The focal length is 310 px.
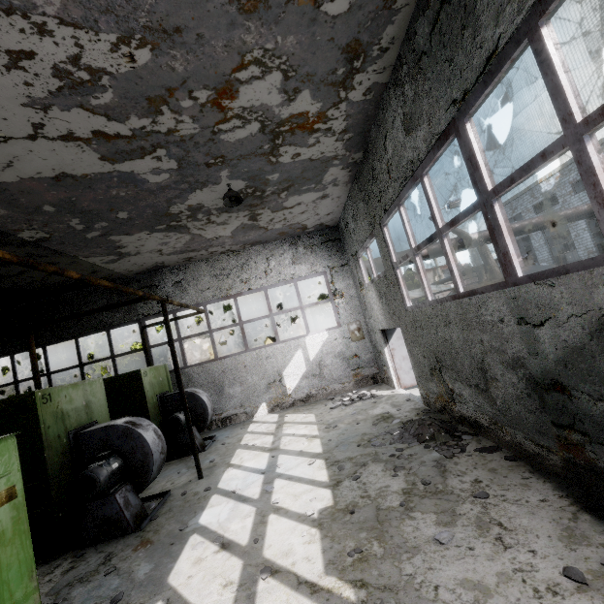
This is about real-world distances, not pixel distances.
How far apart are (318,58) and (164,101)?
2.58m

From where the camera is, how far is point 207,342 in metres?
35.2

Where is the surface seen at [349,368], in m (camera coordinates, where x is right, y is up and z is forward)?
(1.96, -2.75, 12.80)

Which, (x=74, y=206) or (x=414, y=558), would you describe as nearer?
(x=414, y=558)

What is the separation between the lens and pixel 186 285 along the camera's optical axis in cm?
1309

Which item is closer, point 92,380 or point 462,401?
point 462,401

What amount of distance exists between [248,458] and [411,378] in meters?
6.08

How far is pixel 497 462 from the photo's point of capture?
4863mm

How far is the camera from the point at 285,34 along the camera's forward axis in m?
4.42

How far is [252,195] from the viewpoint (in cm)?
885

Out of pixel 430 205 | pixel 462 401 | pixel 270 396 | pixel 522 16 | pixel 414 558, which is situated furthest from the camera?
pixel 270 396

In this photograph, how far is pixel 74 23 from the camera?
3.63 meters

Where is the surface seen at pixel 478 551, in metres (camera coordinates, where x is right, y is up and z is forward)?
(1.89, -2.67, 3.34)

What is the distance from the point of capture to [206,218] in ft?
31.3

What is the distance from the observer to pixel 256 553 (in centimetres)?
428

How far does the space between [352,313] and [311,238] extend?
3.69 meters

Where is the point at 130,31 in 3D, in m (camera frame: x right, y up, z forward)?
(-2.15, 3.39, 3.87)

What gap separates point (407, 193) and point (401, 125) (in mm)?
1257

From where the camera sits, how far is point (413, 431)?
6.71 m

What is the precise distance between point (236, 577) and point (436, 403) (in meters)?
5.62

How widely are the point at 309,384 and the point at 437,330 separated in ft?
23.8

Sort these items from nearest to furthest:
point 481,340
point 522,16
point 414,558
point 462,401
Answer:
point 522,16 → point 414,558 → point 481,340 → point 462,401
